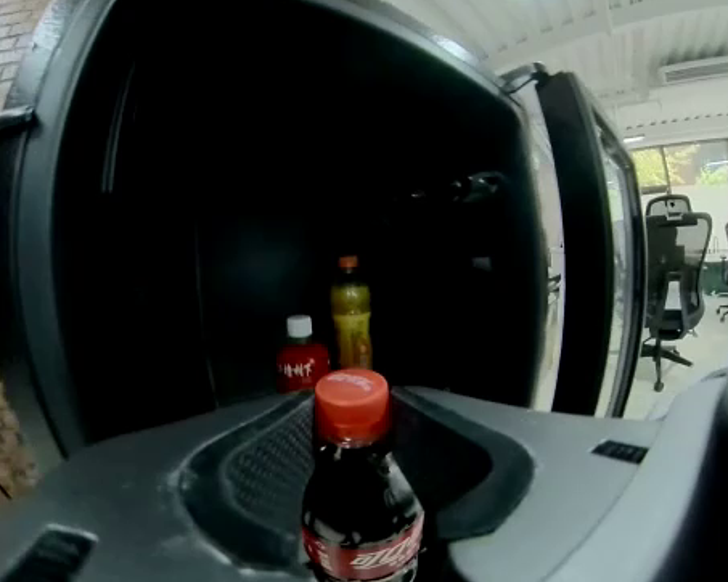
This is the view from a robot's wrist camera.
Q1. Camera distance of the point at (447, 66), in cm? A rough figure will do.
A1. About 13 cm.

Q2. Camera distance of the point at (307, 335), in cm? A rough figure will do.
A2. About 30 cm.

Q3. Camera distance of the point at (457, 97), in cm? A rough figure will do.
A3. About 16 cm.

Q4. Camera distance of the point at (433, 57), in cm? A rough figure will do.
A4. About 12 cm.

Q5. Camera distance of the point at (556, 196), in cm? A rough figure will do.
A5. About 20 cm.

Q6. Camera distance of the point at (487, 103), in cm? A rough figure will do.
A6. About 17 cm.

